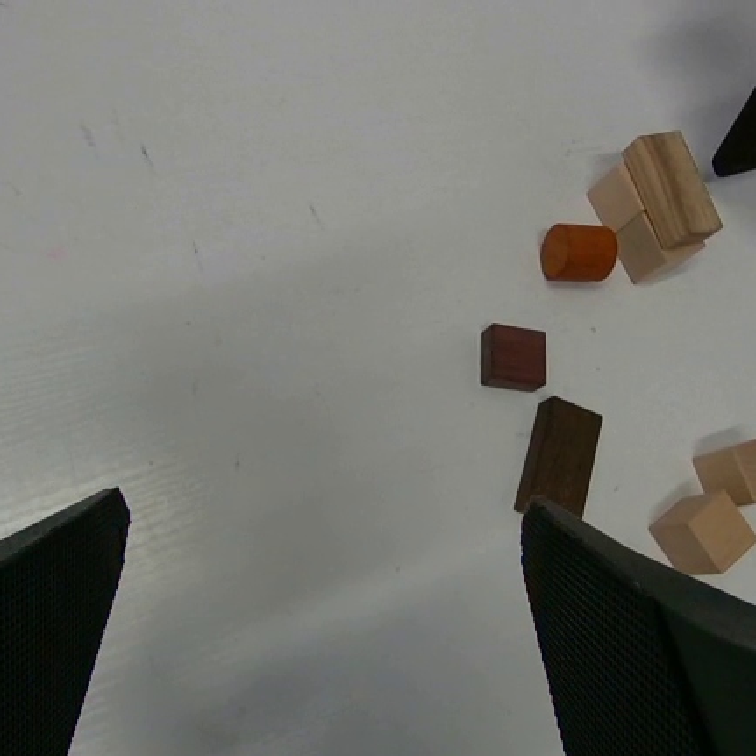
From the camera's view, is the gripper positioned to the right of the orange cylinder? no
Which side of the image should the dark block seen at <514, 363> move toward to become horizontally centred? left
